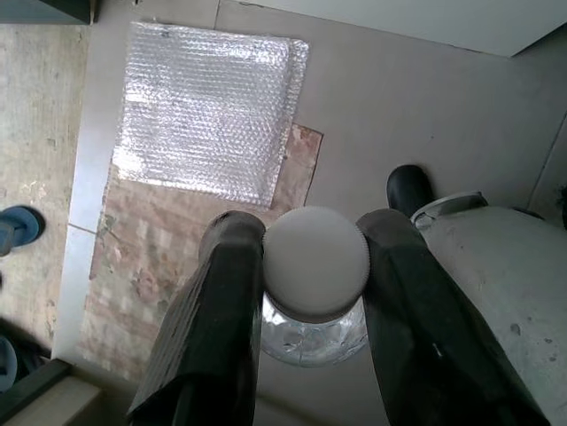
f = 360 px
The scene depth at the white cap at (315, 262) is 8.3 cm.
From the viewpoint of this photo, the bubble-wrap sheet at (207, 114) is 63.6 cm away.
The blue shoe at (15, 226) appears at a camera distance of 81.9 cm.
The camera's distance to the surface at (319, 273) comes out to 8.2 cm.
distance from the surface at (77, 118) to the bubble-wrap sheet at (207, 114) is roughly 32.6 cm
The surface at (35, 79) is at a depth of 76.2 cm.
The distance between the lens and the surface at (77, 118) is 75.4 cm.
